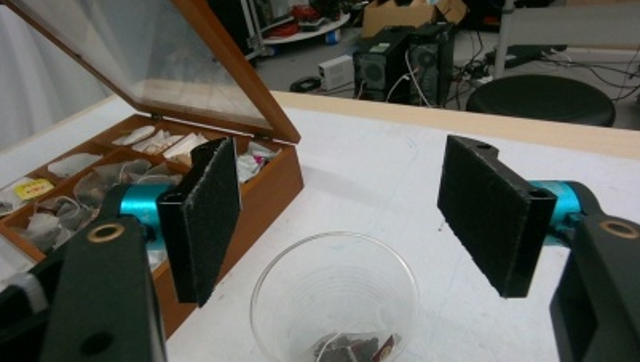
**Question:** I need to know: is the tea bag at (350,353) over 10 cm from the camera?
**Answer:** yes

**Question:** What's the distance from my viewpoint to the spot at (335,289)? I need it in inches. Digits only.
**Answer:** 7.3

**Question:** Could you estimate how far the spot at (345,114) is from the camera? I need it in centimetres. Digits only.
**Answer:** 48.9

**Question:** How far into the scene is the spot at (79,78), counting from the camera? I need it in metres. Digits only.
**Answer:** 1.583

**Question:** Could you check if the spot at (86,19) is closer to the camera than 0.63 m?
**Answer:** yes

